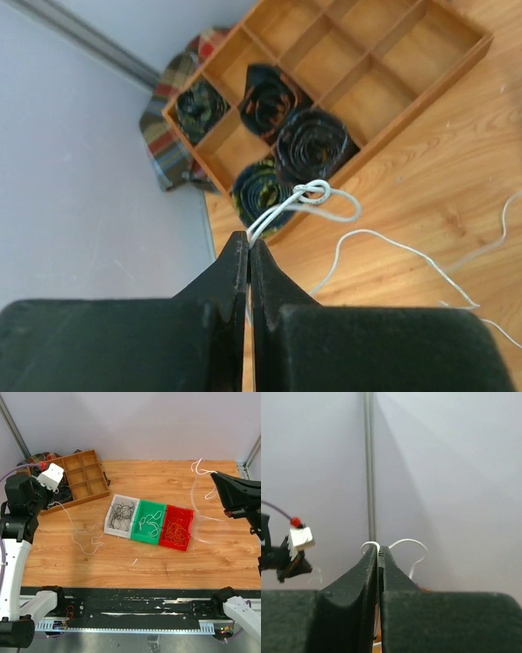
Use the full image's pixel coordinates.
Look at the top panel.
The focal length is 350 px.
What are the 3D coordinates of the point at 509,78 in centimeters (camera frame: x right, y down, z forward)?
(27.5, -13.1, 39.5)

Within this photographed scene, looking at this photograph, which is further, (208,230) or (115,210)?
(208,230)

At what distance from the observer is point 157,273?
49.3 centimetres

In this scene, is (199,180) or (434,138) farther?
(199,180)

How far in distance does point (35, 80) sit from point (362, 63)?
1.344 ft

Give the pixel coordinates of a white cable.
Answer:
(272, 213)

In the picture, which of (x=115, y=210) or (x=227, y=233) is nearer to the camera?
(x=115, y=210)

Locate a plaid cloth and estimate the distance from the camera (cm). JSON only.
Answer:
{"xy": [169, 131], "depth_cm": 55.5}

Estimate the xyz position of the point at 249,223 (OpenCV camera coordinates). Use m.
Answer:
(-0.015, 0.036, 0.447)

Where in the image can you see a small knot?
(312, 193)

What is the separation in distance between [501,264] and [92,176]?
488 mm

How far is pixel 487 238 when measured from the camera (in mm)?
371

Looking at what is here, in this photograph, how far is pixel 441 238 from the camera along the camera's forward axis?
39.3 cm

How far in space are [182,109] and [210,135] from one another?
0.056m

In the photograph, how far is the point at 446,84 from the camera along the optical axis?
0.399 m

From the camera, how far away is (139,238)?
0.488 metres

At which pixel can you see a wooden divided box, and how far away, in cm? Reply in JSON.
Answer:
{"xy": [381, 90], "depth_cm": 45.2}

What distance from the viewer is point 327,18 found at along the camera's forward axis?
463mm

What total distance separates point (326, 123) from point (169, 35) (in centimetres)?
33.0

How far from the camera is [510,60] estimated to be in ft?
1.309

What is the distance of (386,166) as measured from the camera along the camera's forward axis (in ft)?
1.453
